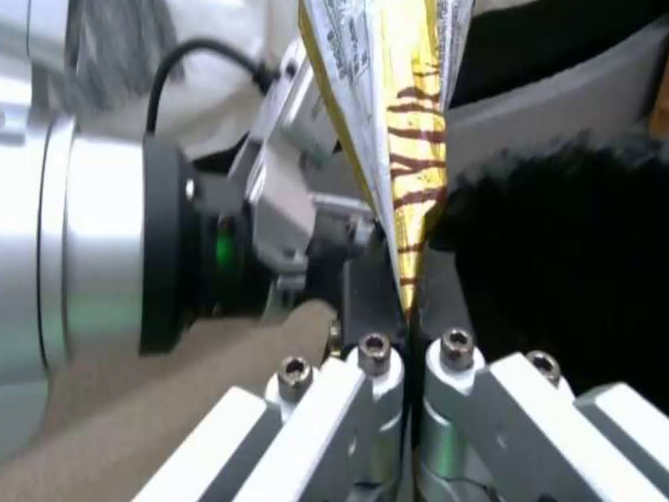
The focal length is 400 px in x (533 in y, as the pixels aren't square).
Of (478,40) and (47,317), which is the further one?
(478,40)

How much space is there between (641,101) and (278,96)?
3.694 ft

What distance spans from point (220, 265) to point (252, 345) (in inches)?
21.98

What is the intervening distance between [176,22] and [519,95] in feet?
2.08

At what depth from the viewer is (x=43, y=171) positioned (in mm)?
135

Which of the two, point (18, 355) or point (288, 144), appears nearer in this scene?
point (18, 355)

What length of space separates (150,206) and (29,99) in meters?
0.04

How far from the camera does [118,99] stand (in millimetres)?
475

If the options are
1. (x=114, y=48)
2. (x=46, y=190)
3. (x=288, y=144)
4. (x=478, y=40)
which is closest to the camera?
(x=46, y=190)

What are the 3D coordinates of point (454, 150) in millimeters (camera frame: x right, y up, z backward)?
(240, 150, -770)

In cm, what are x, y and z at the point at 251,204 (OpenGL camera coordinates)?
(-3.5, 1.5, -17.1)

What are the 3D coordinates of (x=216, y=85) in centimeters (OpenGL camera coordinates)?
(-15.3, 16.2, -52.1)

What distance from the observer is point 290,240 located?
177 mm

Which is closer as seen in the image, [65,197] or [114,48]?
[65,197]

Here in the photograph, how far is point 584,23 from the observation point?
80.5 cm

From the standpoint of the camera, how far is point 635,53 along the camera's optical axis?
86.5 cm

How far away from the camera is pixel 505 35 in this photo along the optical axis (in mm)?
734

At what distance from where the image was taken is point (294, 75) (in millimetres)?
184

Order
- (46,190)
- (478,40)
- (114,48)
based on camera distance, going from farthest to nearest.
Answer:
(478,40)
(114,48)
(46,190)

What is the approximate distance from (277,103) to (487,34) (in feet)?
2.19

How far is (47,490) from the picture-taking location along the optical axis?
585 mm

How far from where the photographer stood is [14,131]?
13.2 centimetres

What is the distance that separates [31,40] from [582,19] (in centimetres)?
95.8
